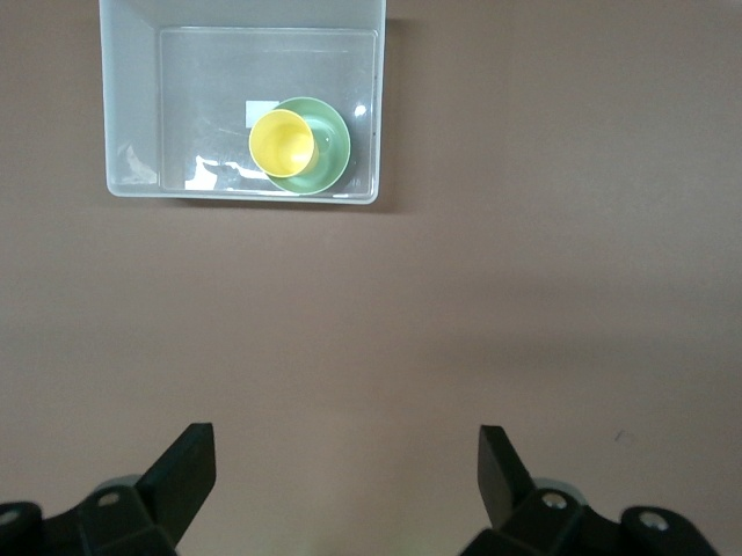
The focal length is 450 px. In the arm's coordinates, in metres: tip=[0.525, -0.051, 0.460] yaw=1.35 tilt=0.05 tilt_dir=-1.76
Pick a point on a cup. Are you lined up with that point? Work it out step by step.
Cup: at (284, 151)
Spot straight below the gripper: (385, 297)
Error right in the picture ~ -0.114 m
Error up in the picture ~ 0.185 m
Picture right, in the arm's axes = (cos(yaw), sin(yaw)) = (cos(1.35), sin(1.35)) = (0.219, 0.976)
Picture up, in the arm's axes = (-sin(yaw), cos(yaw)) = (-0.976, 0.219)
Move = error right * picture right + error up * picture up = -0.114 * (0.219, 0.976) + 0.185 * (-0.976, 0.219) = (-0.206, -0.071) m
Target = tip + move = (0.525, -0.051) + (-0.206, -0.071) = (0.319, -0.122) m
Distance to move = sqrt((-0.206)**2 + (-0.071)**2) = 0.218 m
Lined up (within 0.02 m)? 0.218 >= 0.02, so no
